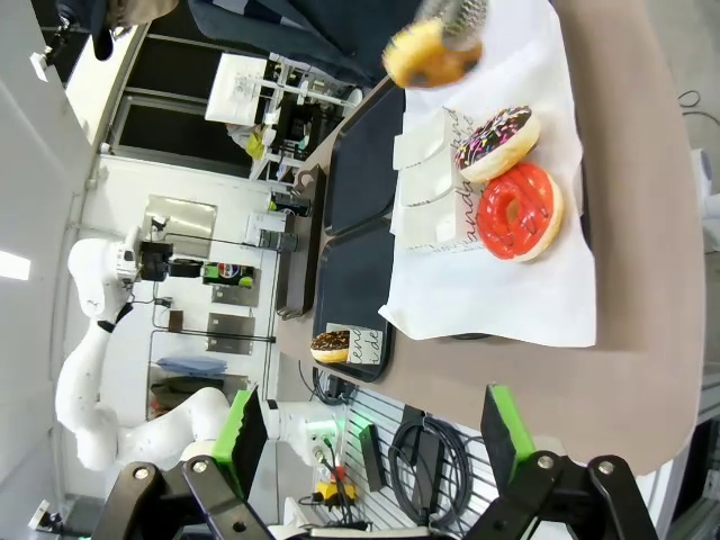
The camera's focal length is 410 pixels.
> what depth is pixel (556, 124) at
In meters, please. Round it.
Pixel (556, 124) sits about 0.32 m away.
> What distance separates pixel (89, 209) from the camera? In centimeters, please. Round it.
311 cm, roughly.
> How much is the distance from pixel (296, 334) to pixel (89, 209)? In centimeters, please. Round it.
Just about 321 cm.
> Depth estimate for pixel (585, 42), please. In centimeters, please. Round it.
31 cm.
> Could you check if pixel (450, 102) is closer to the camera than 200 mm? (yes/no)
no
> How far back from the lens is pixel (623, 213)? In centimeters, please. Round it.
Depth: 28 cm.
